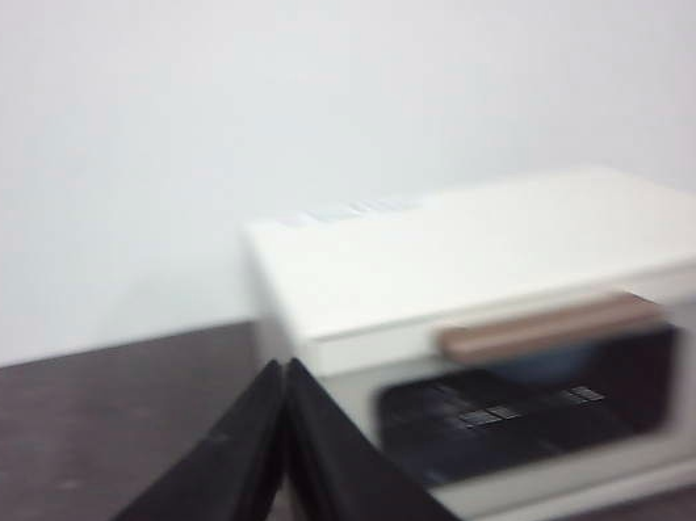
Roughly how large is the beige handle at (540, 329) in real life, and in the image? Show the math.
Actual span ≈ 13.3 cm
Edges: (442, 350), (658, 305)
Apparent span = √((658 - 442)² + (350 - 305)²) = 221 px
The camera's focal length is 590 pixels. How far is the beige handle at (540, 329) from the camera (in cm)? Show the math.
Distance from the camera = focal length · actual span / apparent span = 590 · 13.3 / 221 = 35.5 cm
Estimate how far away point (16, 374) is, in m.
0.73
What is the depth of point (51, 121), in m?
0.68
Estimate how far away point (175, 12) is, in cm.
66.6
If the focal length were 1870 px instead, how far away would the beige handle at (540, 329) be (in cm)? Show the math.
Distance from the camera = focal length · actual span / apparent span = 1870 · 13.3 / 221 = 112.5 cm
